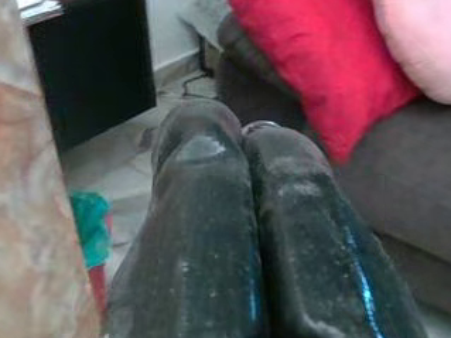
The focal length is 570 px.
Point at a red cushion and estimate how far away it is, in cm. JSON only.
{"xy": [303, 7], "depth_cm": 88.0}
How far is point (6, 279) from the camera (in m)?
0.574
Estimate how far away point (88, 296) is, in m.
0.677
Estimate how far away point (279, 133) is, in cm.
9.8
